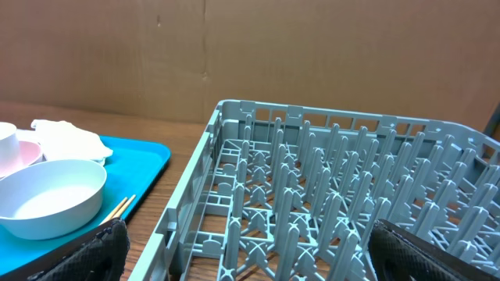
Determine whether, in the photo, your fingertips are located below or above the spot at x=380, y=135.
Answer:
In the photo, the fingertips are below the spot at x=380, y=135.
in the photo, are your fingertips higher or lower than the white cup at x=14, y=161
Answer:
In the photo, the fingertips appear lower than the white cup at x=14, y=161.
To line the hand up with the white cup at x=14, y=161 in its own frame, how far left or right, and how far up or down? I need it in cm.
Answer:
To center the white cup at x=14, y=161 on the tool axis, the gripper moves 31.6 cm to the left and 9.6 cm down.
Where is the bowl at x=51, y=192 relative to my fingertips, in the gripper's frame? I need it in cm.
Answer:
Using the gripper's own axes, the move from the fingertips to the bowl at x=51, y=192 is 27.1 cm to the left, 13.8 cm down and 20.9 cm forward.
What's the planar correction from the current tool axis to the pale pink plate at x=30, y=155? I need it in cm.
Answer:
It's 31.4 cm to the left and 10.0 cm down.
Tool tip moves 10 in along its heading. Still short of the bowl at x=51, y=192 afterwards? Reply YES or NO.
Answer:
NO
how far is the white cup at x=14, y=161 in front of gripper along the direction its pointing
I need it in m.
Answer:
About 0.222 m.
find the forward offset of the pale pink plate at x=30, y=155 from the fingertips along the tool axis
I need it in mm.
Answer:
Something like 244 mm.
